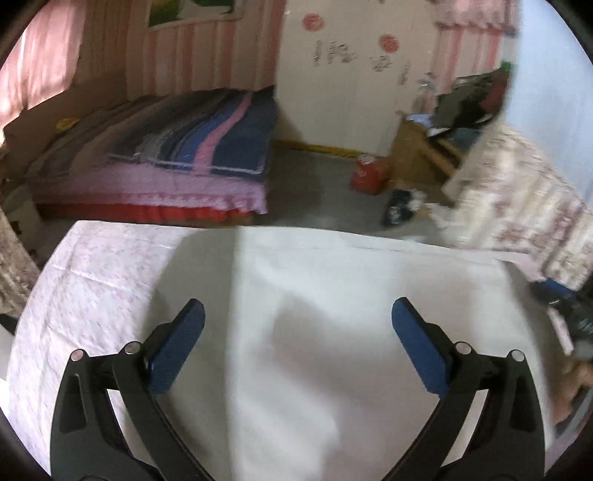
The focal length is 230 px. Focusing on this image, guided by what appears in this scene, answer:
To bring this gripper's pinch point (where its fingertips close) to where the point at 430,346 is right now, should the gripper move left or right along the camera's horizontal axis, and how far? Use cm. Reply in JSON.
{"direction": "right", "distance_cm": 5.0}

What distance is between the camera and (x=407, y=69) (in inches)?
64.82

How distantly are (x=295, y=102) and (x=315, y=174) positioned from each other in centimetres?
79.1

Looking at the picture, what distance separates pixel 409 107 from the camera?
192.8 cm

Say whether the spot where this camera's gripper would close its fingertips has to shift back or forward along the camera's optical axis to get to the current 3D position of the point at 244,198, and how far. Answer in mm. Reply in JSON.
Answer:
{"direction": "forward", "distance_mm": 934}

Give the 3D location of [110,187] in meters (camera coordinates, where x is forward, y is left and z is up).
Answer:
(0.947, 1.043, 0.282)

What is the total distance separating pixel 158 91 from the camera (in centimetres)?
215.8

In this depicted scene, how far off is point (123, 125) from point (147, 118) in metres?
0.198

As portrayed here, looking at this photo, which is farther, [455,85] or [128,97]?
[128,97]

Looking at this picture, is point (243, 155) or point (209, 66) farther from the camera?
point (209, 66)

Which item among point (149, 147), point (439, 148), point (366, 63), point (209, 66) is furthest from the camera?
point (209, 66)

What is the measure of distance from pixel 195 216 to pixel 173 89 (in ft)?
7.647

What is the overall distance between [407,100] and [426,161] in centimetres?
102.5

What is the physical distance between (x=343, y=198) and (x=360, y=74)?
130.6 centimetres

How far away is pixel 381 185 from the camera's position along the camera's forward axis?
178.6 centimetres

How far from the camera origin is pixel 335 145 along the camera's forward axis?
89.88 inches

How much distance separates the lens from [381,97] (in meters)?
1.895

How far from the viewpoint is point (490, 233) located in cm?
33.9

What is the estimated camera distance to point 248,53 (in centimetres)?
198.6

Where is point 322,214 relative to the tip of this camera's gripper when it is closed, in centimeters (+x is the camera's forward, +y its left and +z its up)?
(141.1, -17.7, 19.2)

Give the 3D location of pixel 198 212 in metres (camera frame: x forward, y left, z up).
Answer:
(1.123, 0.511, 0.131)

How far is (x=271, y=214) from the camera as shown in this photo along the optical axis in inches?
57.43

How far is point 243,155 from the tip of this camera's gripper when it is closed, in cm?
95.6

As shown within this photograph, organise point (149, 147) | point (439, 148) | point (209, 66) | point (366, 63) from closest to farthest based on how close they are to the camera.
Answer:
point (149, 147), point (439, 148), point (366, 63), point (209, 66)

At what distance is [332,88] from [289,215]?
1414mm

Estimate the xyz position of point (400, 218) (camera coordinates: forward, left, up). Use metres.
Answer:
(1.353, -0.665, 0.117)

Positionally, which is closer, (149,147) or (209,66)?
(149,147)
